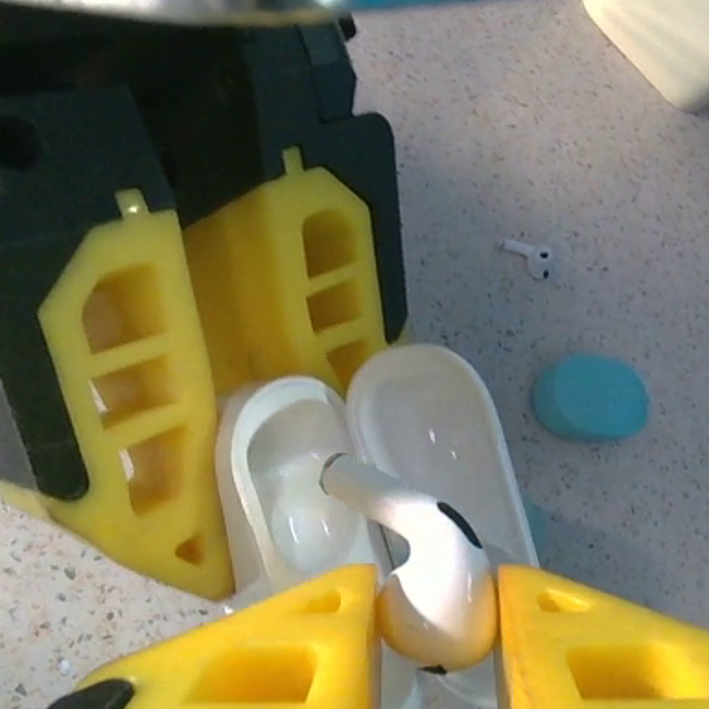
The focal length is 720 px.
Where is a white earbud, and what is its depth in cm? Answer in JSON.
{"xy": [435, 577], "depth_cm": 8.4}
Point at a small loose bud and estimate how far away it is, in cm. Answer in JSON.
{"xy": [533, 258], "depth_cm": 38.7}
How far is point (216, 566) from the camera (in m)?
0.107
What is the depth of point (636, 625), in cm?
7.2
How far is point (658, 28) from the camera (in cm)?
46.5
